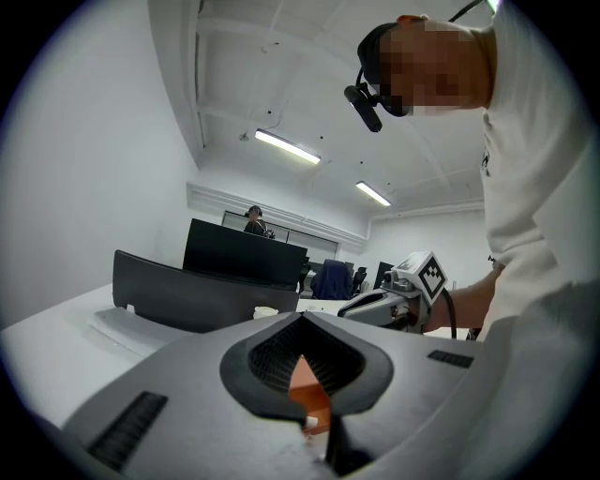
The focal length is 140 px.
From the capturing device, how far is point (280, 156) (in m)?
3.289

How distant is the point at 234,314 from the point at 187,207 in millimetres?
3712

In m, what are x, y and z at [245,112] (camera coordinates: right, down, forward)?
(-1.068, -2.440, 2.081)

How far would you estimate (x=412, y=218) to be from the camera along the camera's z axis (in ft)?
11.522

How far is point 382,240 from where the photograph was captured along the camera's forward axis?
4.235 metres

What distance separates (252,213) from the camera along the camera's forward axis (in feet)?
7.407

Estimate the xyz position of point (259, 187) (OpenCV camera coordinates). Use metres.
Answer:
(-1.070, -1.331, 3.458)

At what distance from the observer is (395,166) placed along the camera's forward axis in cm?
272.6

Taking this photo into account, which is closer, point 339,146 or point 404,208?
point 339,146

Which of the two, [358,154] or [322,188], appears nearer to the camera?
[358,154]

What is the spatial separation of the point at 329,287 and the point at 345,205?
3.467m

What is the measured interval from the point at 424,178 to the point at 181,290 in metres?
4.517

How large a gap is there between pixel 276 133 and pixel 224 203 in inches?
81.80

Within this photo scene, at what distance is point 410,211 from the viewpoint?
11.132 feet

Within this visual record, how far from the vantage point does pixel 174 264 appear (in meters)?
2.619

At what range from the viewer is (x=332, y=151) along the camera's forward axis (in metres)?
2.854

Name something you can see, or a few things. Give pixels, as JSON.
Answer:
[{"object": "box", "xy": [307, 384]}]

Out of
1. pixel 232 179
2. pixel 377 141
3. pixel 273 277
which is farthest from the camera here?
pixel 232 179
